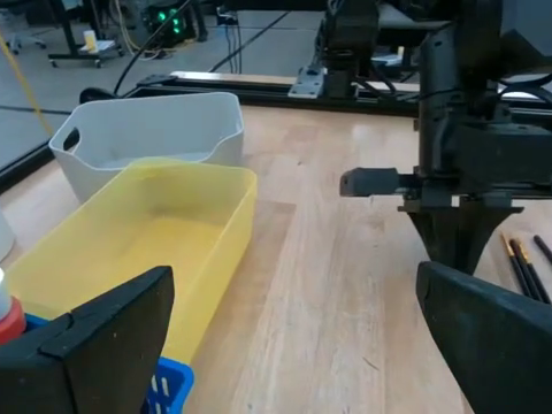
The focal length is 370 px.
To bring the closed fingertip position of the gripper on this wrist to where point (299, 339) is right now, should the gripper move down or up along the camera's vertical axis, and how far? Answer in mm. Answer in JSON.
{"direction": "down", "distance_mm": 75}

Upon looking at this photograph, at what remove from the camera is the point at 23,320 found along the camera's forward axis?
0.624 ft

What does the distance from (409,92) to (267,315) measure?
50.9 centimetres

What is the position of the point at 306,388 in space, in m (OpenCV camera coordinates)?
(0.019, 0.117, 0.239)

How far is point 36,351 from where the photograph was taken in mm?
57

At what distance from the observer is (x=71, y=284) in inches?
11.14

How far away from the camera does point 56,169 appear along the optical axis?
1.550ft

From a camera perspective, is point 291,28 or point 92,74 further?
point 291,28

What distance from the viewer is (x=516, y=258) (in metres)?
0.335

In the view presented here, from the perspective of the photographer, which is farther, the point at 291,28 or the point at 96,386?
the point at 291,28

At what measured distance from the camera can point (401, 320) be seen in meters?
0.283

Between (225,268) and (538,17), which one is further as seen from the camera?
(225,268)

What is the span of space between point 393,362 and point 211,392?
124mm

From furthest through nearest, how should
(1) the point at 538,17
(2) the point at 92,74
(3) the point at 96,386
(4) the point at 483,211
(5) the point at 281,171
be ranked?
(2) the point at 92,74 > (5) the point at 281,171 > (4) the point at 483,211 > (1) the point at 538,17 > (3) the point at 96,386

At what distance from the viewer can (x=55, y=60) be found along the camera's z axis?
4195mm

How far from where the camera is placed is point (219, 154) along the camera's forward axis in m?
0.366

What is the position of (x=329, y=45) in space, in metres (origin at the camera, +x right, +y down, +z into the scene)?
(0.083, -0.252, 0.586)

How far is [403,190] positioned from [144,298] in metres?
0.249

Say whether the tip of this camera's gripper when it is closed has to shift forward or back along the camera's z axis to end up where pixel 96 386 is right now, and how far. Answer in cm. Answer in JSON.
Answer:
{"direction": "back", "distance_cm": 4.5}

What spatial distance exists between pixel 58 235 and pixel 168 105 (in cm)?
24.7

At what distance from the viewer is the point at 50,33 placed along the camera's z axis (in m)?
4.539

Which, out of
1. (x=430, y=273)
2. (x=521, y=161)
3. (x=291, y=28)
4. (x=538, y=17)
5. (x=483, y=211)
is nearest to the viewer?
(x=430, y=273)

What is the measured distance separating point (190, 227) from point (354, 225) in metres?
0.165

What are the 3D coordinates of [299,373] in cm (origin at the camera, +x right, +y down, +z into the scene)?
(1.5, 11.1, 24.7)

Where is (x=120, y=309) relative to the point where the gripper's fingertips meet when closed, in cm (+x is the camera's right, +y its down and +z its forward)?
(-3.7, 0.1, -3.5)

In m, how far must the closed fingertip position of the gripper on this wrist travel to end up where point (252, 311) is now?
0.191
